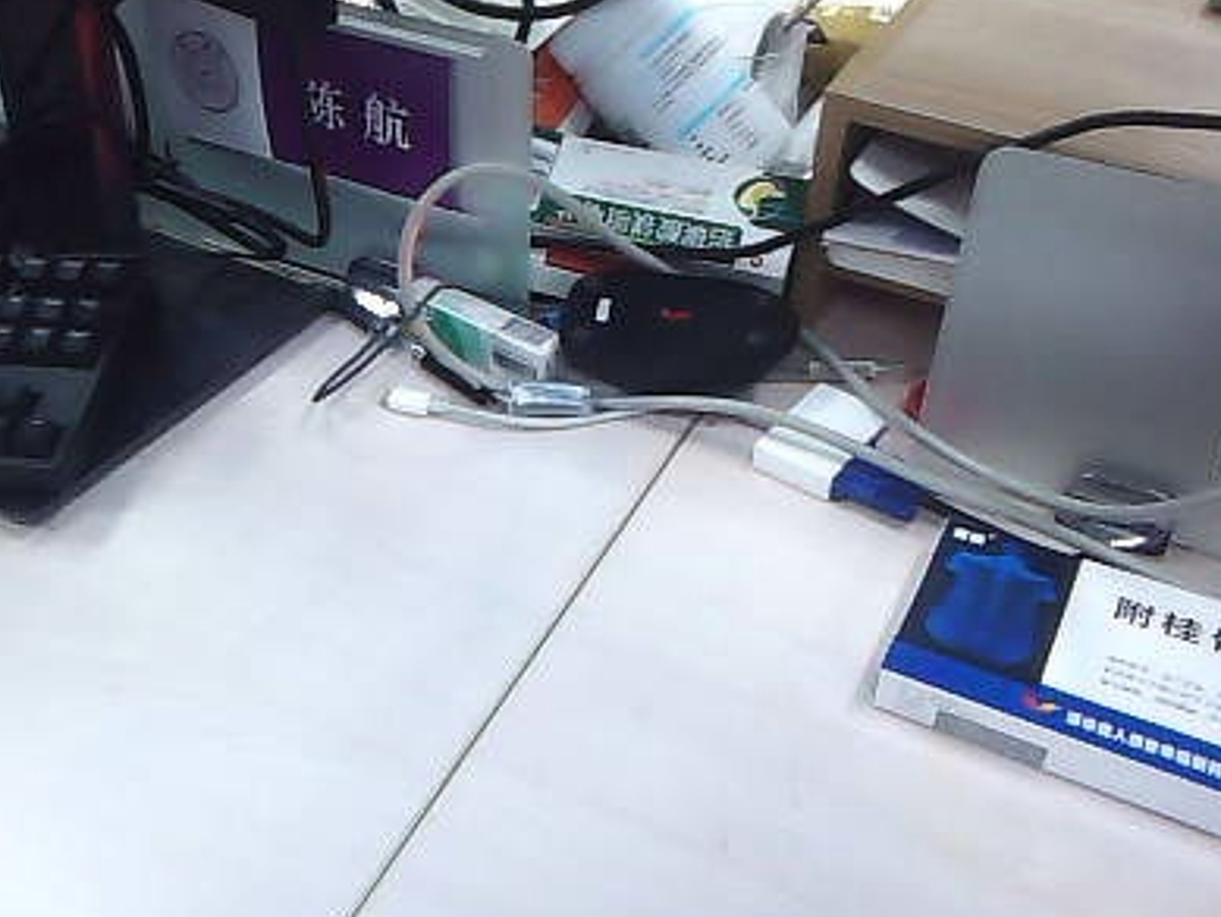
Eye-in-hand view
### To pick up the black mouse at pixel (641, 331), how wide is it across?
5.8 cm.

